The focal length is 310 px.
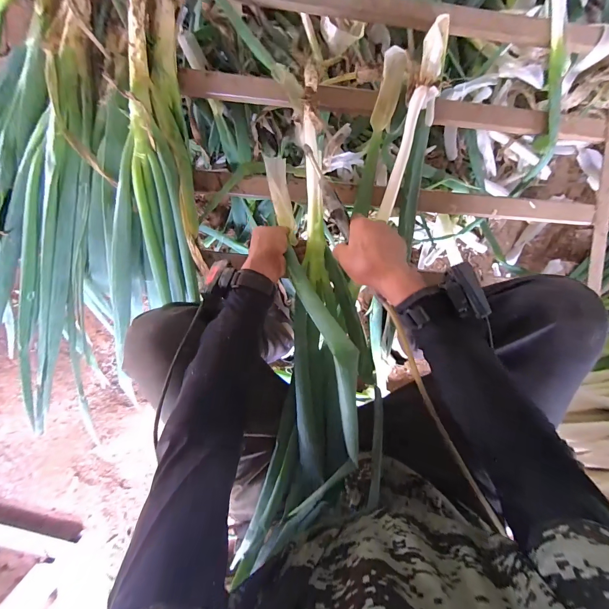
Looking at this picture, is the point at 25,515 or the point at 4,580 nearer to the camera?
the point at 4,580

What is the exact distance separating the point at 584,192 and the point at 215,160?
1.064 meters

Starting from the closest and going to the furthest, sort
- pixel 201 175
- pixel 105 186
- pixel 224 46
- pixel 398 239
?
1. pixel 398 239
2. pixel 105 186
3. pixel 201 175
4. pixel 224 46

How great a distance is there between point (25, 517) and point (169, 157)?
1.078 metres

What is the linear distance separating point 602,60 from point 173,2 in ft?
2.790

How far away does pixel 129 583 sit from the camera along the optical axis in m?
0.216

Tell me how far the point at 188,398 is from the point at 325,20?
3.039ft

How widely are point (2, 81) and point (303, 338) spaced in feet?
2.354

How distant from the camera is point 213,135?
2.621 feet

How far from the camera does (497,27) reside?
0.607 m

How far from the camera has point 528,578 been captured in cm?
24.0

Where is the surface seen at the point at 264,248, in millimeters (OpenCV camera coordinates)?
(-59, -82, 451)

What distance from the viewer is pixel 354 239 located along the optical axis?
417mm

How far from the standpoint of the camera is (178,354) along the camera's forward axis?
1.244ft

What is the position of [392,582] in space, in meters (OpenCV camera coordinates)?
(0.066, 0.207, 0.229)

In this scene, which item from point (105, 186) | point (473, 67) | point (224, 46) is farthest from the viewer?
point (473, 67)

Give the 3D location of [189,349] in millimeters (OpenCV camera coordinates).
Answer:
(-147, 57, 392)

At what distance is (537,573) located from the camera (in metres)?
0.235

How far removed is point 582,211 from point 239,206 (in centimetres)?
77.4

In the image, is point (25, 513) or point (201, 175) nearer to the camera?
point (201, 175)

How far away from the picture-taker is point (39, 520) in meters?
0.873

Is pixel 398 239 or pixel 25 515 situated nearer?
pixel 398 239

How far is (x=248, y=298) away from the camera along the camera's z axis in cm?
41.0
